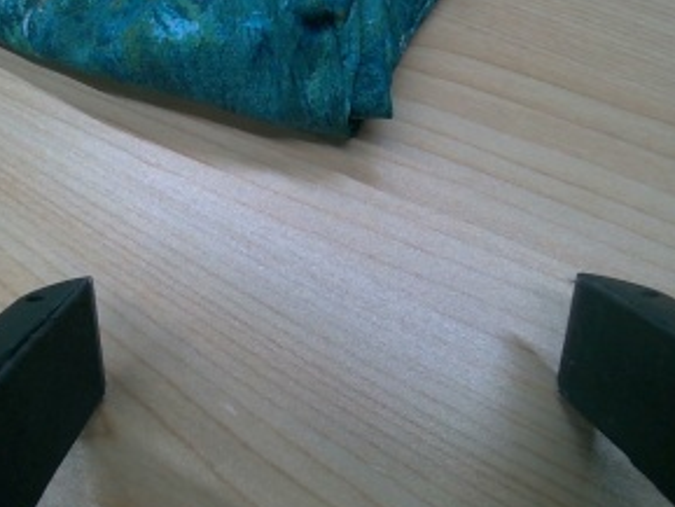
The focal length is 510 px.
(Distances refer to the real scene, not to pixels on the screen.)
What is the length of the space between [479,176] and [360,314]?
0.047 metres

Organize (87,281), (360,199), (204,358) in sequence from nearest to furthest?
(87,281), (204,358), (360,199)

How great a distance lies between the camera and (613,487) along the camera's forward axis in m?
0.097

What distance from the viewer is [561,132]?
13.6 cm

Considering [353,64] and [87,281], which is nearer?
[87,281]

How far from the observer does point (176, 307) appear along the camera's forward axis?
4.12 inches

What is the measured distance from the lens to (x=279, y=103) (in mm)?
114

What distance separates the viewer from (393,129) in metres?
0.132

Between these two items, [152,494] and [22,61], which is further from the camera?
[22,61]

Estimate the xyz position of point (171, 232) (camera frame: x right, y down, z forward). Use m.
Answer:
(-0.038, -0.005, 0.113)

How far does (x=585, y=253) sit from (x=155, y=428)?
99mm

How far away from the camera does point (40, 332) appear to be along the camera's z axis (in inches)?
2.49

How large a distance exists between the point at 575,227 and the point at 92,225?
0.111 metres

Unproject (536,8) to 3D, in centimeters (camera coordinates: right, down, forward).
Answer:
(5.9, -7.3, 16.0)

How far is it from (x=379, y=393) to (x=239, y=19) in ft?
0.274

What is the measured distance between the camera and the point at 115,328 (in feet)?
0.332

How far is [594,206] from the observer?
0.412 feet

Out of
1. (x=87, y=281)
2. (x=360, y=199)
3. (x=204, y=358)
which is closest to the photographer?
(x=87, y=281)

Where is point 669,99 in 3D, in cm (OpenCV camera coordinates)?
(8.7, -4.1, 14.4)

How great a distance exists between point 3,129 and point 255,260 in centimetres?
7.7

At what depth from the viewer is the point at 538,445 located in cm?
9.9

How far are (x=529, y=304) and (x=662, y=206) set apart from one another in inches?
1.73

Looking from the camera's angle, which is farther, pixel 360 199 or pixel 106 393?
pixel 360 199
